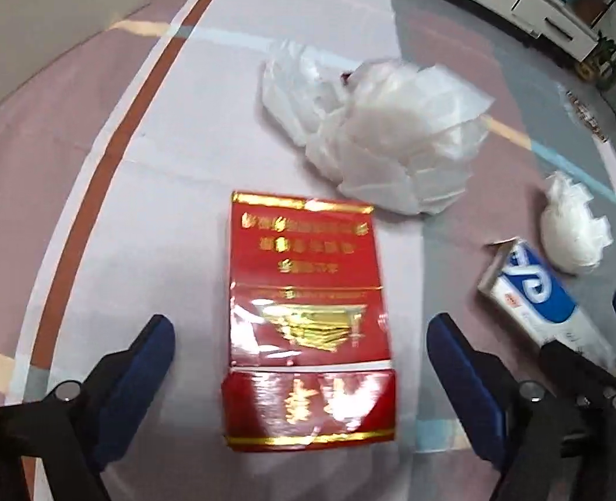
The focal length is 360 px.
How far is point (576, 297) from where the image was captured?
0.627ft

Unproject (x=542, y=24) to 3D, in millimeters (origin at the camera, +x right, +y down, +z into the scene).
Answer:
(1234, -1133, 1274)

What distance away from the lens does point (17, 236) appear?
0.373ft

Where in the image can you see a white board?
(0, 17)

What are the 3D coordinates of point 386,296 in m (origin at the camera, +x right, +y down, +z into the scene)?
(0.034, 0.020, 0.152)

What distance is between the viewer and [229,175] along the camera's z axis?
15.3 centimetres

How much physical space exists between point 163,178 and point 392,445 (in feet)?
0.482

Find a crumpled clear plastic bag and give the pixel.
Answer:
(384, 128)

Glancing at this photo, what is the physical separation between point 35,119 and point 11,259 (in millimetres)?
76

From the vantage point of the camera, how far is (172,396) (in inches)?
4.45

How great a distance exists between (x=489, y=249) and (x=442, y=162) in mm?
76

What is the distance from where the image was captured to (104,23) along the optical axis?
0.542 feet

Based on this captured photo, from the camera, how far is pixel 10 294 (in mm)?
105

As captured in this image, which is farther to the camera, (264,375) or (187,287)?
(187,287)

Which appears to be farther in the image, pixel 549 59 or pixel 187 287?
pixel 549 59

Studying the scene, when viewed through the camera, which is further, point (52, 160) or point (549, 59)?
point (549, 59)

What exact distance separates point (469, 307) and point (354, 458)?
9.0cm

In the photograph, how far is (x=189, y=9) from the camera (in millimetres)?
194

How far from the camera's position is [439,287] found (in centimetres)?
16.1
